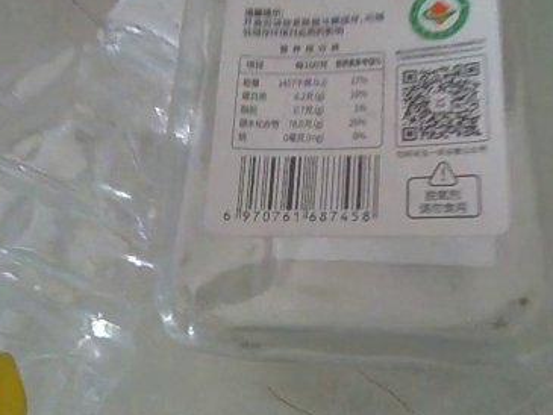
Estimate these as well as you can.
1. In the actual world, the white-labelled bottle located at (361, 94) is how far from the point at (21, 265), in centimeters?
approximately 13.0 cm
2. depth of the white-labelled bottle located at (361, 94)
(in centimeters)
approximately 12.1 cm
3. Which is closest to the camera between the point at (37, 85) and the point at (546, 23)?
the point at (546, 23)
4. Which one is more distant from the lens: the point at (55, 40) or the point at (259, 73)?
the point at (55, 40)
